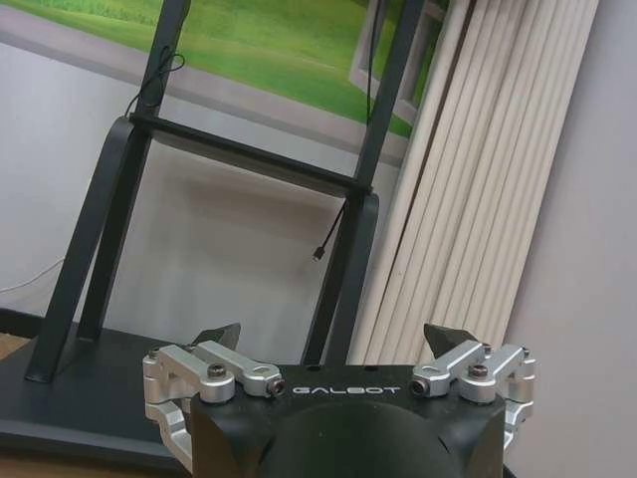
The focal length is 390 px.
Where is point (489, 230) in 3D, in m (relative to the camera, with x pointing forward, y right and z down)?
(0.991, 0.444, -0.029)

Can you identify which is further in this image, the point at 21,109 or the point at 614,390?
the point at 21,109

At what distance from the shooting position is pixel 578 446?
77.6 centimetres

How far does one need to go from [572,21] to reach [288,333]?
1075 mm

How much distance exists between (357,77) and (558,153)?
56.7 centimetres

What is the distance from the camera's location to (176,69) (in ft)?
3.02

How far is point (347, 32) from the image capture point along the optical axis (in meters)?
1.04

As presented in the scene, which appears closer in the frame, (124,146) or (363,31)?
(124,146)

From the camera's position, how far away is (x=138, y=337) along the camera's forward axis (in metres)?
0.98

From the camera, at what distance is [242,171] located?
3.373 feet

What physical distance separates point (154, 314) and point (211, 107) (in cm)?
56.1

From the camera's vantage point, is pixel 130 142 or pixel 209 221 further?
pixel 209 221

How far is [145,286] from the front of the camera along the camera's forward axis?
1020mm

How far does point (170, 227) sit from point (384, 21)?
791 mm

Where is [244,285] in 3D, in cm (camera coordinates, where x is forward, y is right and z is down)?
(105.2, -18.8, 11.6)

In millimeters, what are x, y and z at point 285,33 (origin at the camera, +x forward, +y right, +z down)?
(1015, -76, -544)

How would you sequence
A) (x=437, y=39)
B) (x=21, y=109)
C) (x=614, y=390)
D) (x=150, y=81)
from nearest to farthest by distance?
1. (x=614, y=390)
2. (x=150, y=81)
3. (x=21, y=109)
4. (x=437, y=39)

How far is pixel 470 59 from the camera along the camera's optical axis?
0.94 m

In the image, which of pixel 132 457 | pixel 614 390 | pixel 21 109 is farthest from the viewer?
pixel 21 109

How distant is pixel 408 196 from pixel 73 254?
73.5cm

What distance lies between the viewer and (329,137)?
1055 mm

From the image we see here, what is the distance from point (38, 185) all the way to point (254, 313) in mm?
630

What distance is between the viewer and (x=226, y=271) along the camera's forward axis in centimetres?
104.3
